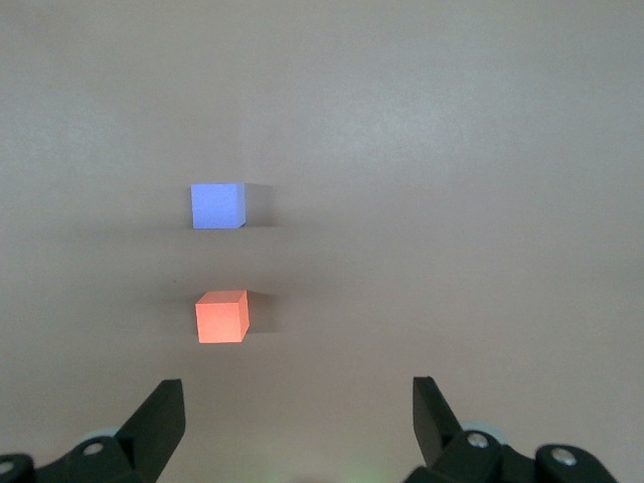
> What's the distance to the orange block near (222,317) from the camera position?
55.0 centimeters
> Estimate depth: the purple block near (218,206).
51.7 centimeters
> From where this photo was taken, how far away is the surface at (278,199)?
57.7 centimeters
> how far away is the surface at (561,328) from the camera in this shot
61.2 centimeters
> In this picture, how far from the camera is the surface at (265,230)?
58.7 centimeters
